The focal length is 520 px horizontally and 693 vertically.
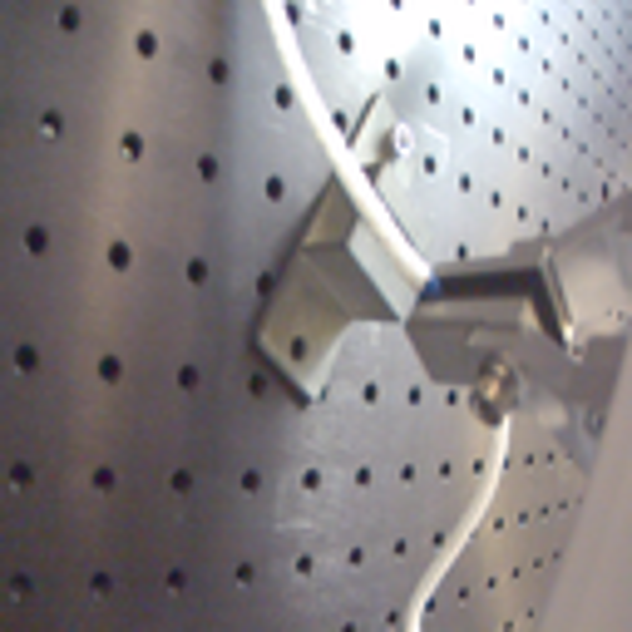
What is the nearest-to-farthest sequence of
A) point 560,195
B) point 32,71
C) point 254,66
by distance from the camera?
point 32,71 < point 254,66 < point 560,195

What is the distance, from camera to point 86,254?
0.445 ft

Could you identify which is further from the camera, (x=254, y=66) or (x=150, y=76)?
(x=254, y=66)

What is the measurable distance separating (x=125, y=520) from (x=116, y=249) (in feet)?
0.203

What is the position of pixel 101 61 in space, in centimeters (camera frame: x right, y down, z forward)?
(-6.4, -5.7, 13.5)

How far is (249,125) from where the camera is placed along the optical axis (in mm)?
165

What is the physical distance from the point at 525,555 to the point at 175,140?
0.250 meters

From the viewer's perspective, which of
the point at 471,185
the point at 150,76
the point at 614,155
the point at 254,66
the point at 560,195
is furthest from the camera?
the point at 614,155

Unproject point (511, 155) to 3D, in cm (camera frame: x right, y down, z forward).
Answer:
(9.8, -6.4, 25.1)

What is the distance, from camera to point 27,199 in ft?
0.409

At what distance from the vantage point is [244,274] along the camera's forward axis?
6.51 inches

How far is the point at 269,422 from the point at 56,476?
71 mm

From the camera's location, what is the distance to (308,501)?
18.2cm

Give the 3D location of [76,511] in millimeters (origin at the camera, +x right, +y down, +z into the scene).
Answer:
(-70, 41, 135)

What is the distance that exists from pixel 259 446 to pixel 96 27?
0.113 m

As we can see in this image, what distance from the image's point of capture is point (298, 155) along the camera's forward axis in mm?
176

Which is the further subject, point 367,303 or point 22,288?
point 367,303

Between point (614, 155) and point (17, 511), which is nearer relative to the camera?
point (17, 511)

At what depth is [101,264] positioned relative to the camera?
0.138 m

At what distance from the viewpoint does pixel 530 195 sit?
0.861 feet

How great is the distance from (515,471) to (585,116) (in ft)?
0.602

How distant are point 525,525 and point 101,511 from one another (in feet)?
0.749

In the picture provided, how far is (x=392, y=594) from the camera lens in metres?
0.209
